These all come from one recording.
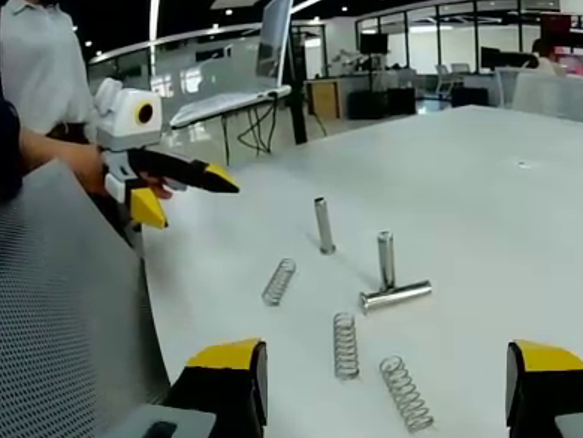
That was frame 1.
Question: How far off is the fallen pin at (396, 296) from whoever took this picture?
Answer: ~23.9 centimetres

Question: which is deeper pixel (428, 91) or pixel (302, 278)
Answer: Pixel (428, 91)

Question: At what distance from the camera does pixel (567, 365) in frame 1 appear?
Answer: ~6.0 centimetres

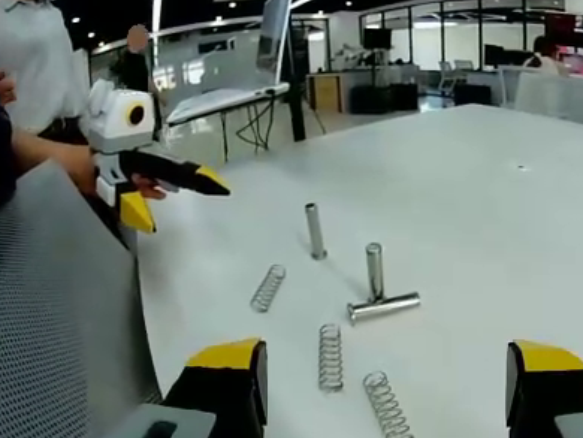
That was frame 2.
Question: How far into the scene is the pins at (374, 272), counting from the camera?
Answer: ~22.8 centimetres

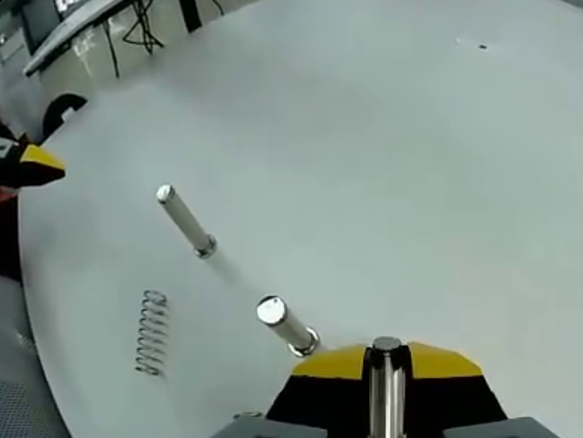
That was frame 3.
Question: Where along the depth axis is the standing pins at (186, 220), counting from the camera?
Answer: ~18.3 centimetres

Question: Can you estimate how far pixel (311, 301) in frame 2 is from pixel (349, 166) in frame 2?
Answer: ~35.8 centimetres

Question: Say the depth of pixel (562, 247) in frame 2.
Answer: ~24.3 centimetres

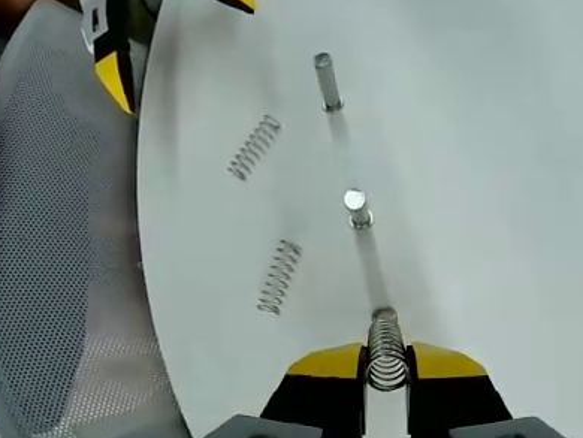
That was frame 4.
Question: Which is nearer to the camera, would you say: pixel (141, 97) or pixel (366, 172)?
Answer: Pixel (366, 172)

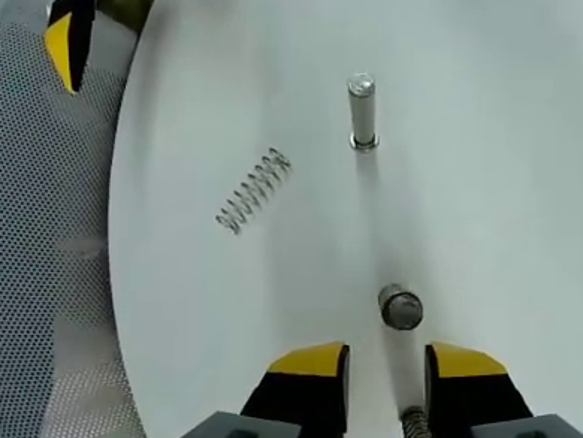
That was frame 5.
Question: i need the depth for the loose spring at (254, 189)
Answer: ~18.8 centimetres

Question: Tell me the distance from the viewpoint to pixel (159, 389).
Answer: ~18.1 centimetres

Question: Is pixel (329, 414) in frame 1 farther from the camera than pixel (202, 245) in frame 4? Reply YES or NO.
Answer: NO

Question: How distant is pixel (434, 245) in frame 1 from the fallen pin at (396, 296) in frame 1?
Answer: ~9.1 centimetres

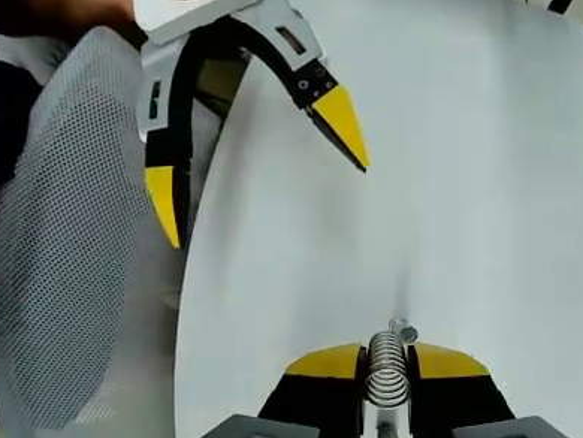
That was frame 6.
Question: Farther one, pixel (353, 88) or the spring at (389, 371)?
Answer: Pixel (353, 88)

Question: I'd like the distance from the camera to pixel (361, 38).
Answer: ~32.1 centimetres

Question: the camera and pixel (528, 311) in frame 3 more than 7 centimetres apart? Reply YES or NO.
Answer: YES

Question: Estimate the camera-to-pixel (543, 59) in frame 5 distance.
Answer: ~15.8 centimetres

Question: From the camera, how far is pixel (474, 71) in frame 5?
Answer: ~17.0 centimetres

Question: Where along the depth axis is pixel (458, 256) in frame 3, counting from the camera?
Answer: ~16.6 centimetres

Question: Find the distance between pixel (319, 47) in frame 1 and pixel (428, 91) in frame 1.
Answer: ~219.7 centimetres

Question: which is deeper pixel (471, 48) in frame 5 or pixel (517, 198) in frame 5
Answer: Pixel (471, 48) in frame 5

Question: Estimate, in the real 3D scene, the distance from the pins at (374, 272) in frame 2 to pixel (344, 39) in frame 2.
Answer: ~605.0 centimetres

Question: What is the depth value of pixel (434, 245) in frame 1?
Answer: ~29.6 centimetres

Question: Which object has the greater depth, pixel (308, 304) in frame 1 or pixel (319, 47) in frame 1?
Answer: Pixel (319, 47) in frame 1

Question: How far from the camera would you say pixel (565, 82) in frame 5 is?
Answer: ~15.1 centimetres

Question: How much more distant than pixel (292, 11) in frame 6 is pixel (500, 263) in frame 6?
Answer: ~5.9 centimetres

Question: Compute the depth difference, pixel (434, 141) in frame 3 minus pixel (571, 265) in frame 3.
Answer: ~8.7 centimetres

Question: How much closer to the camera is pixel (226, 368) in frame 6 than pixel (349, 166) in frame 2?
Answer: 31.8 centimetres

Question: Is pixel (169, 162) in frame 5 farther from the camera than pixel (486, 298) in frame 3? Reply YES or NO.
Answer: YES

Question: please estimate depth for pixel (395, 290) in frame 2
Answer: ~26.0 centimetres

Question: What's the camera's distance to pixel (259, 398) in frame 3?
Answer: ~14.7 centimetres

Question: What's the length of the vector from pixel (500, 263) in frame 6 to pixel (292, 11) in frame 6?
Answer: ~25.4 centimetres

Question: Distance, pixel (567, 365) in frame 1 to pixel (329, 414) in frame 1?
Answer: ~14.1 centimetres

